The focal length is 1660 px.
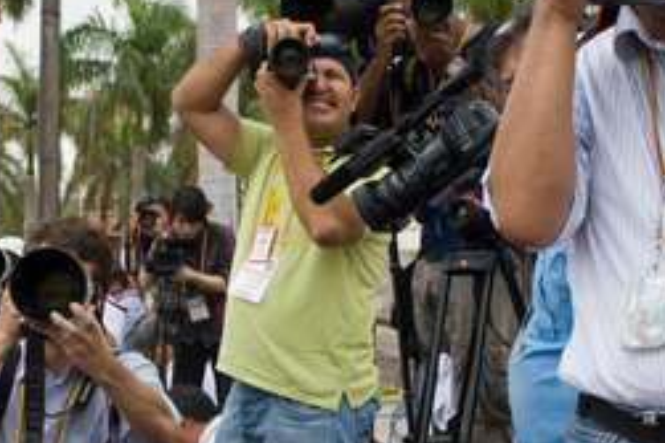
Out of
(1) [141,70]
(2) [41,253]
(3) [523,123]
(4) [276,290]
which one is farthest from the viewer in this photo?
(1) [141,70]

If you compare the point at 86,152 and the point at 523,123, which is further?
the point at 86,152

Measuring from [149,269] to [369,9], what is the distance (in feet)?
9.92

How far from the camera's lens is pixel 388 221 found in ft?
11.8

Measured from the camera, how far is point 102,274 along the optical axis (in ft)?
13.7

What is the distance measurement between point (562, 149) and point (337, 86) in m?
2.26

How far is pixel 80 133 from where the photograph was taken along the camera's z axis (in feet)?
143

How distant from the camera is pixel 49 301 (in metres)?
3.61

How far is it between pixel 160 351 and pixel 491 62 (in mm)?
4180

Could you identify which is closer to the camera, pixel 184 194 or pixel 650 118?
pixel 650 118

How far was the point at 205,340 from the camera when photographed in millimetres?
7203

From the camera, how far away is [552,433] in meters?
3.98

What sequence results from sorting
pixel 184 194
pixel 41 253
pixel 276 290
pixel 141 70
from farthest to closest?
pixel 141 70 → pixel 184 194 → pixel 276 290 → pixel 41 253

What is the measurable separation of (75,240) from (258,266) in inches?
21.4

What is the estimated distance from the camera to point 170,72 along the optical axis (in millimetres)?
41472

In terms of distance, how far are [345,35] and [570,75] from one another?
2.28 meters

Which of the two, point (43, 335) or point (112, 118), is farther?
point (112, 118)

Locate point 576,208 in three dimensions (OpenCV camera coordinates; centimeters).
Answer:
(33, -2, 232)

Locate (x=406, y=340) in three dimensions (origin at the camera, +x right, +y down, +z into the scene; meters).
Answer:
(0.20, 0.32, 4.48)

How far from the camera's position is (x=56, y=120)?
1179 cm

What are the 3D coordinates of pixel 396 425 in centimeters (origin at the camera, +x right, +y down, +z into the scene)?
(27, 86, 700)

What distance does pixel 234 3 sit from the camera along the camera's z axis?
1608 cm

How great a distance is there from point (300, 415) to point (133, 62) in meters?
37.3
